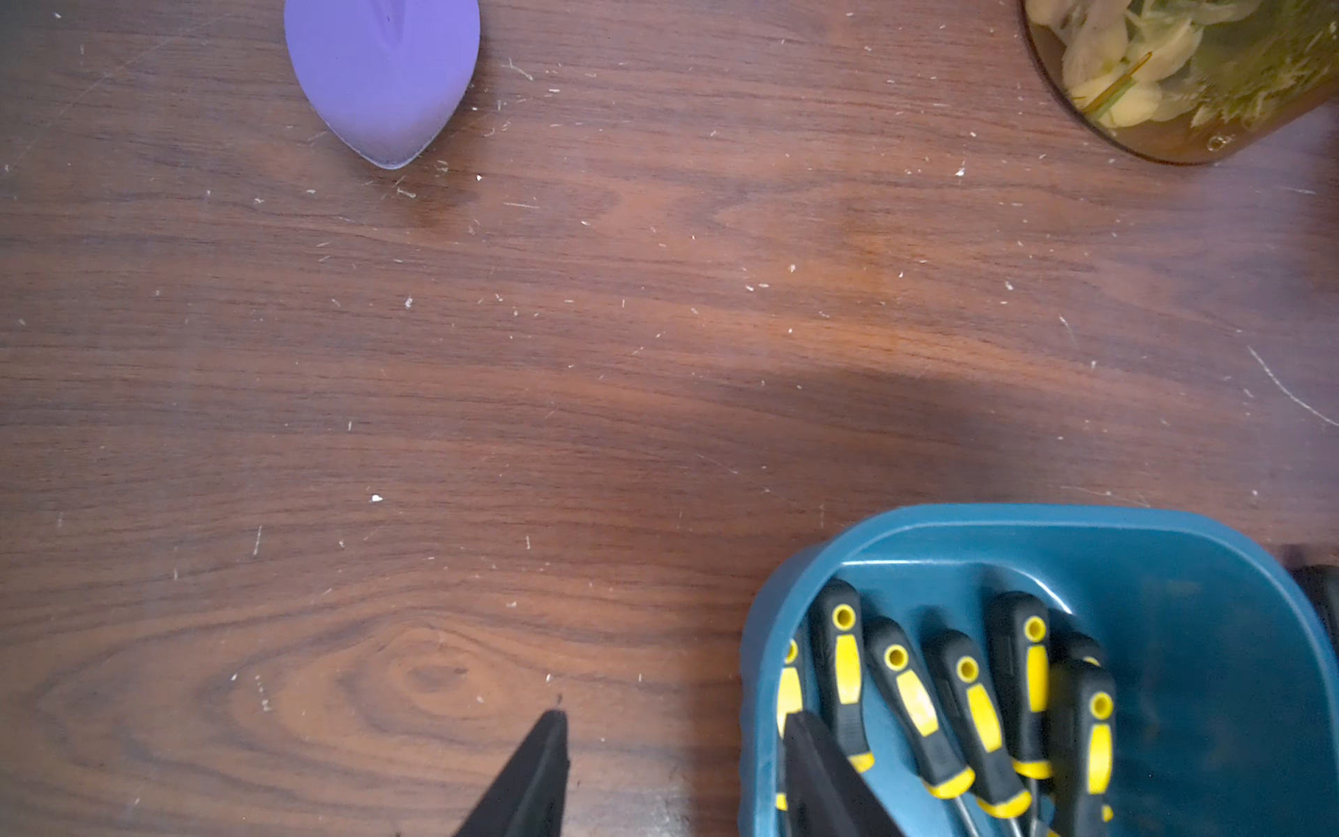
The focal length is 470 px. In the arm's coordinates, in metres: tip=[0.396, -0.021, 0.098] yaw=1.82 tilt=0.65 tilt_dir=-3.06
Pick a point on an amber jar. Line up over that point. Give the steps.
Amber jar: at (1183, 77)
Spot straight below the gripper: (643, 639)
Gap right in the picture ≈ 0.217 m
Gap up in the picture ≈ 0.209 m
Picture right, in the arm's axes = (cos(yaw), sin(yaw)) = (cos(1.82), sin(1.82)) = (-0.247, 0.969)
Picture up, in the arm's axes = (-sin(yaw), cos(yaw)) = (-0.969, -0.247)
Move = gap right · picture right + gap up · picture up = 0.217 · (-0.247, 0.969) + 0.209 · (-0.969, -0.247) = (-0.256, 0.159) m
Target = tip + move = (0.396, -0.021) + (-0.256, 0.159) = (0.140, 0.138) m
Distance to move = √((-0.256)² + 0.159²) = 0.301 m
Lined up before the move (within 0.02 m)? 0.301 ≥ 0.02, so no
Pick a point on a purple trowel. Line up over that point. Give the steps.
Purple trowel: at (383, 56)
Spot straight below the gripper: (643, 639)
Gap right in the picture ≈ -0.103 m
Gap up in the picture ≈ 0.208 m
Picture right, in the arm's axes = (cos(yaw), sin(yaw)) = (cos(1.82), sin(1.82)) = (-0.247, 0.969)
Picture up, in the arm's axes = (-sin(yaw), cos(yaw)) = (-0.969, -0.247)
Move = gap right · picture right + gap up · picture up = -0.103 · (-0.247, 0.969) + 0.208 · (-0.969, -0.247) = (-0.176, -0.151) m
Target = tip + move = (0.396, -0.021) + (-0.176, -0.151) = (0.220, -0.172) m
Distance to move = √((-0.176)² + (-0.151)²) = 0.232 m
Lined up before the move (within 0.02 m)? 0.232 ≥ 0.02, so no
